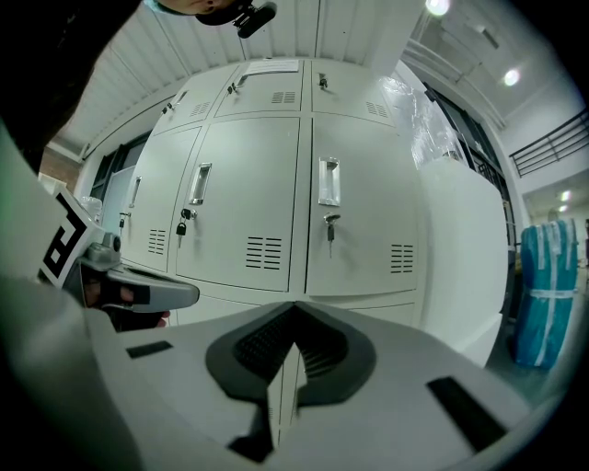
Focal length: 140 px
**Question:** How far is the point at (346,246) from me, looking through this camera (cm)?
**Answer:** 24.4 centimetres

**Question:** How far is the point at (164,226) from me, looking through this camera (cm)?
**Answer:** 26.9 centimetres

**Question:** How far is the point at (318,109) from me, looking through this camera (cm)?
**Answer:** 30.6 centimetres

**Question:** How far is the point at (289,292) from me, looking through this camera (cm)?
**Answer:** 25.0 centimetres

